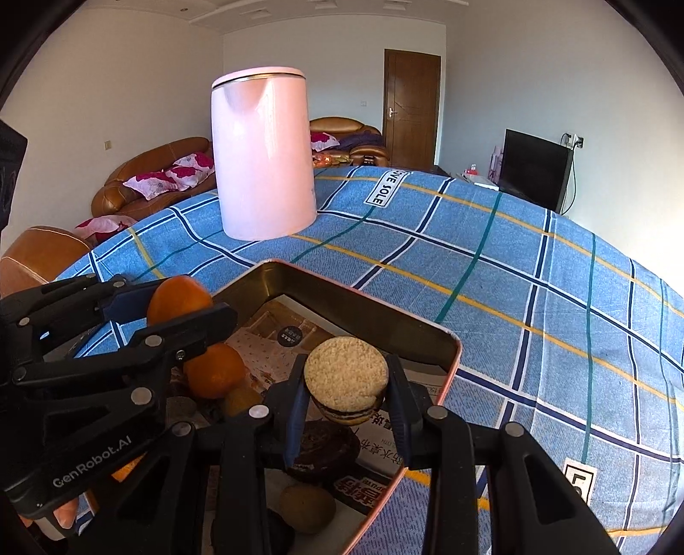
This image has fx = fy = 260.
depth of the round sandwich biscuit at (346, 376)
I need it in mm. Return JSON.
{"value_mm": 98}
For the log: distance between the round sandwich biscuit at (346, 376) and the tray at (342, 294), in mm? Return JSON.
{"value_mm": 77}
Looking at this photo, what's the depth of the tray at (342, 294), in mm? Return JSON.
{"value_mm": 168}
Which one is more in the foreground, the dark chocolate cake at (323, 443) or the point at (535, 175)? Return JSON.
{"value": "dark chocolate cake at (323, 443)"}
What distance is the brown kiwi-like fruit at (305, 509) from the camera at, in mm? Return JSON.
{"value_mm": 82}
Who's farther from the camera here, the point at (347, 498) or the point at (545, 354)? Return JSON.
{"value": "point at (545, 354)"}
